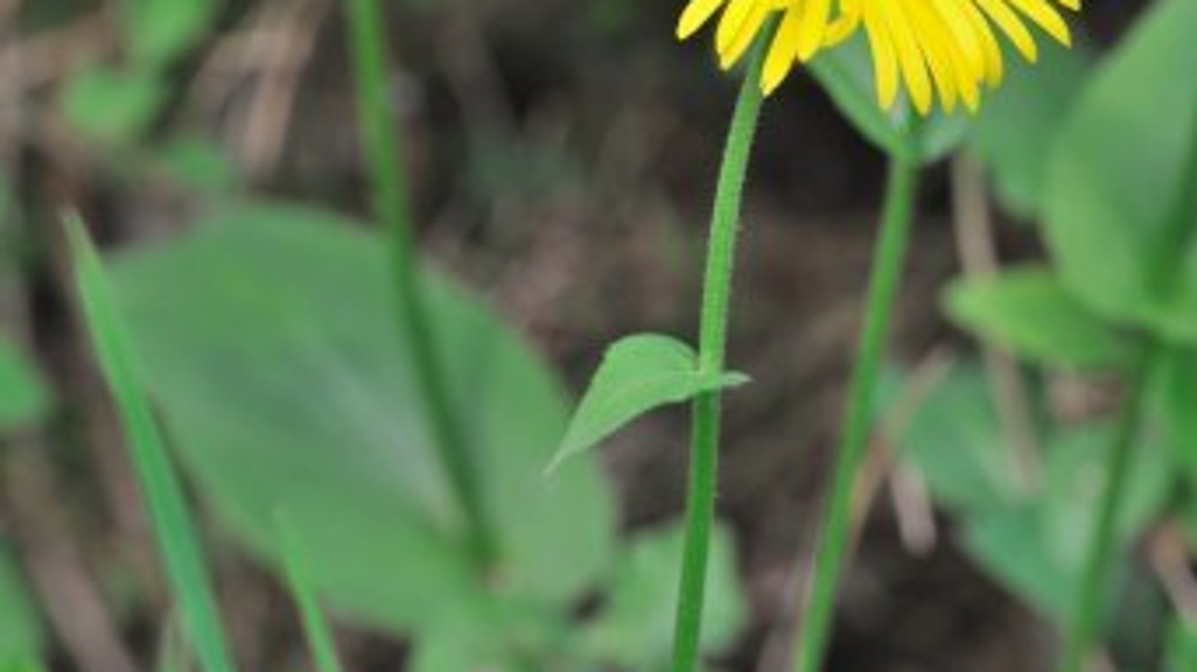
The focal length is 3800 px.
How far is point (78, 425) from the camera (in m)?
0.609
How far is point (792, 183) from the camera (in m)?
0.638
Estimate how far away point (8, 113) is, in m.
0.609
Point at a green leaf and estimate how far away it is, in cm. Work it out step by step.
Pixel: (351, 414)
Edges: (131, 253), (586, 589)
Span in the image = sqrt((586 - 131)**2 + (589 - 253)**2) = 566 px
Physical span ~ 8.2 cm
Depth = focal length * physical span / span in the image = 3800 * 8.2 / 566 = 55.1 cm
